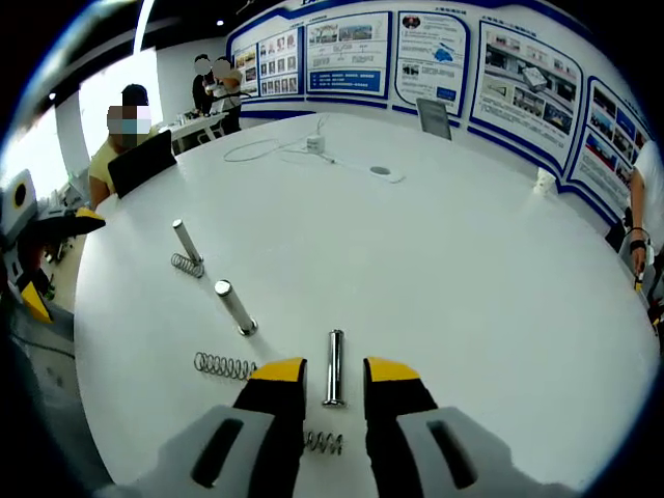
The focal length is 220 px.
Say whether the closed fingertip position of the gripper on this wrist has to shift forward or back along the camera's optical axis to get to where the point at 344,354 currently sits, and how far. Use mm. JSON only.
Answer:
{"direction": "forward", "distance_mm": 28}

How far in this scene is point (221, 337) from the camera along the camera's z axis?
157 mm

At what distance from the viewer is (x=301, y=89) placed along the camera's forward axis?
7.487 feet

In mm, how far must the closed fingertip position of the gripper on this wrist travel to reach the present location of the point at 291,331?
57

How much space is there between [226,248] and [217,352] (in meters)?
0.128

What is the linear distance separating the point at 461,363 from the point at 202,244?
30.7 centimetres

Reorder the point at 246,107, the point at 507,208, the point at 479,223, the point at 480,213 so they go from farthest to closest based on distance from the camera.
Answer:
the point at 246,107
the point at 507,208
the point at 480,213
the point at 479,223

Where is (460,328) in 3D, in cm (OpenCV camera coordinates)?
(11.2, 6.5, 16.7)

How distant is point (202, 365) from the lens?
0.135 meters

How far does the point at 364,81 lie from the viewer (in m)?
1.740

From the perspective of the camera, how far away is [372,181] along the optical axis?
0.363 metres

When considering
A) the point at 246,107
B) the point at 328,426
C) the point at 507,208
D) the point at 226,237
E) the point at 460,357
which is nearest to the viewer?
the point at 328,426

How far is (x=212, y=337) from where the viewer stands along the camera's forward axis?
0.156 m

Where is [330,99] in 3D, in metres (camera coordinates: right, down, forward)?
(-0.067, -1.909, 2.143)

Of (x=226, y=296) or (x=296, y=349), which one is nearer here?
(x=226, y=296)

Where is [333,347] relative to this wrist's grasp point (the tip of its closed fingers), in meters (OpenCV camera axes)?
(-0.006, 0.004, 0.024)

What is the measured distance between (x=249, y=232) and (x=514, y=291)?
1.095ft

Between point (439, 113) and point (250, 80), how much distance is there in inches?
137.92

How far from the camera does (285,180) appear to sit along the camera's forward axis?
36.0 centimetres

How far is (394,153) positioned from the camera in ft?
1.631

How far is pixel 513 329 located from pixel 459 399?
102 mm

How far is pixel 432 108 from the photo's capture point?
3.151ft

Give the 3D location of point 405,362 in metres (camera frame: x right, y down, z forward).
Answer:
(0.053, 0.082, 0.148)

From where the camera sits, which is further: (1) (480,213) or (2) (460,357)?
(1) (480,213)

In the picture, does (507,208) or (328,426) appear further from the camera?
(507,208)

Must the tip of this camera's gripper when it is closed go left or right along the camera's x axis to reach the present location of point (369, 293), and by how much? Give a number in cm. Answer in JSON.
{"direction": "right", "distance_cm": 2.7}

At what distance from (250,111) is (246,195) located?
4193mm
